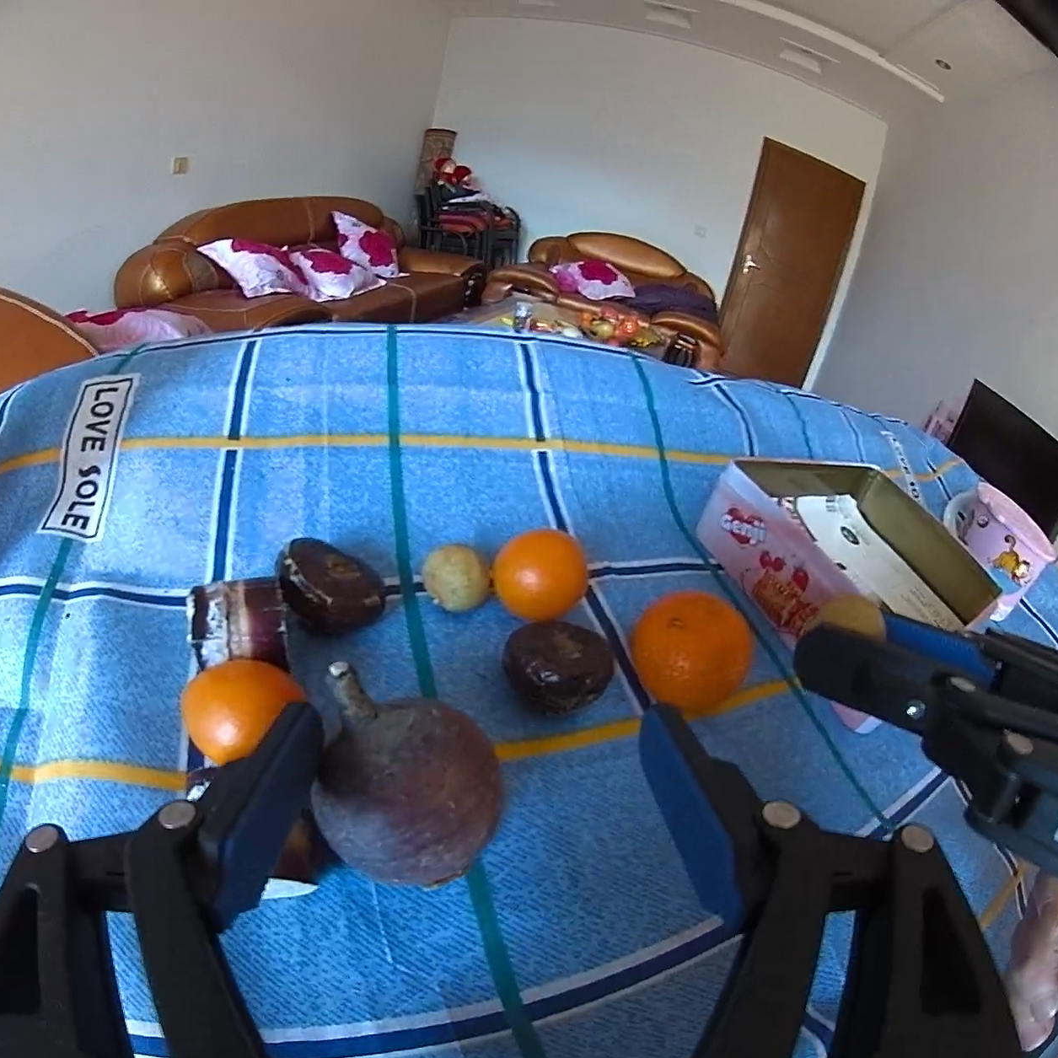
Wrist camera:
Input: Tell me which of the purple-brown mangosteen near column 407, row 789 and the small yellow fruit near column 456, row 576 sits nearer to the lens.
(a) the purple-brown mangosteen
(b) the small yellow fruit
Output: a
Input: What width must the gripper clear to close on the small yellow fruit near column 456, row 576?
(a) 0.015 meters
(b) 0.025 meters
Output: b
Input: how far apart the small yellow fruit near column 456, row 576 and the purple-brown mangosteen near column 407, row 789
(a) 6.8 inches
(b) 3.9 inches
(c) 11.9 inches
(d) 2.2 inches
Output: b
